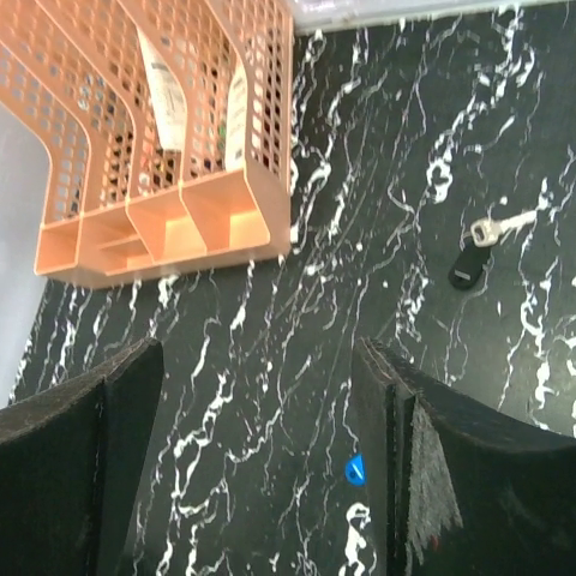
To push the organizer at column 135, row 210 off the farther of the photo's left and right edges, which side of it do I poke, right or left? left
A crop window starts centred on the image; to move it farther from the organizer at column 135, row 210, should it slide right or left? right
